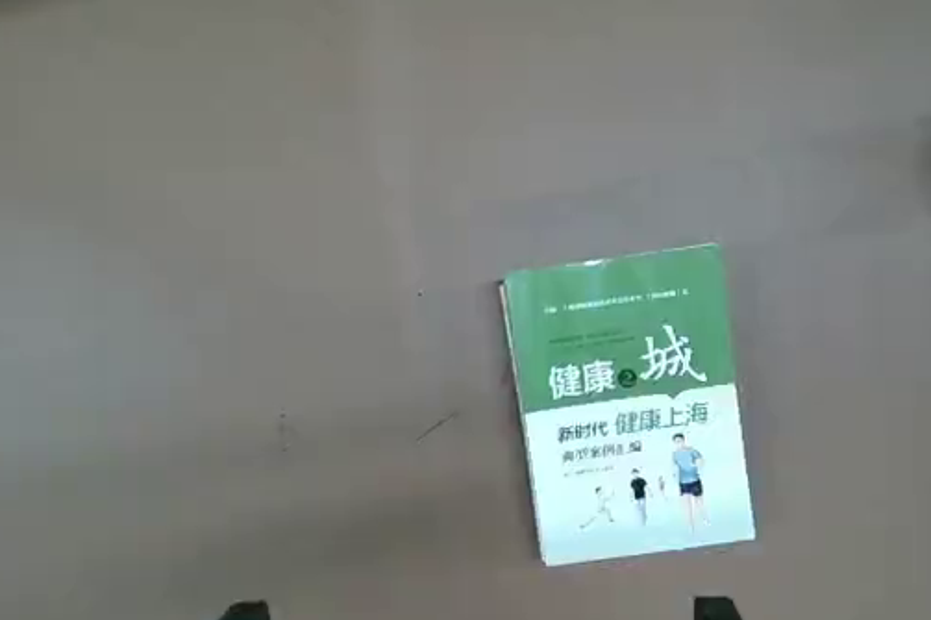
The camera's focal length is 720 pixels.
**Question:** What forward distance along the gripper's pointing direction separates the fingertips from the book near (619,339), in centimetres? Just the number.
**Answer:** 42.3

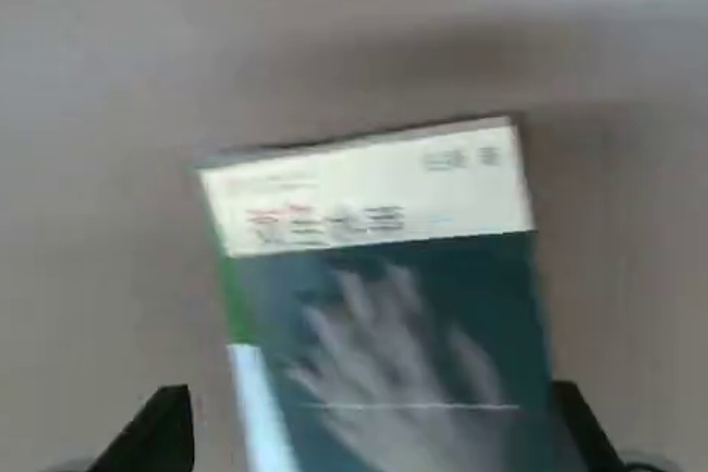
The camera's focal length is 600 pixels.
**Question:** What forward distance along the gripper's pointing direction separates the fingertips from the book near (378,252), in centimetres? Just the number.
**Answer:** 14.9

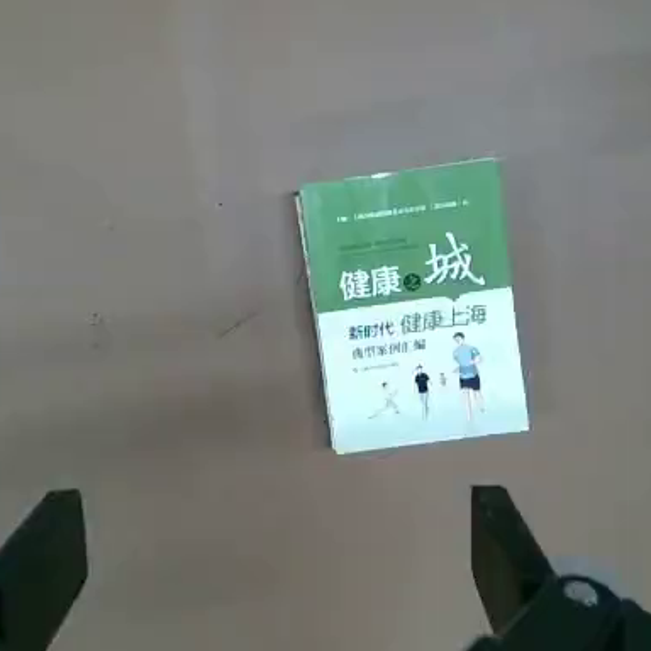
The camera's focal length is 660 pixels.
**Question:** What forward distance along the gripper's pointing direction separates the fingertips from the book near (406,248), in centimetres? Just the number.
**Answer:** 42.1

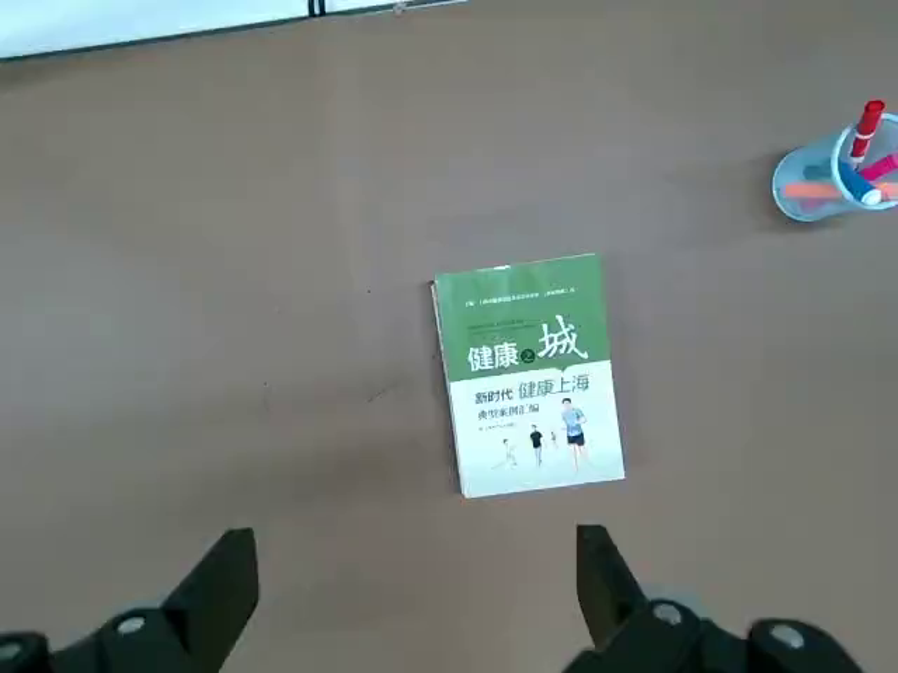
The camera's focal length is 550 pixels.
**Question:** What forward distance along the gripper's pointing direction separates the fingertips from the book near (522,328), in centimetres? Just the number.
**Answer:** 42.0

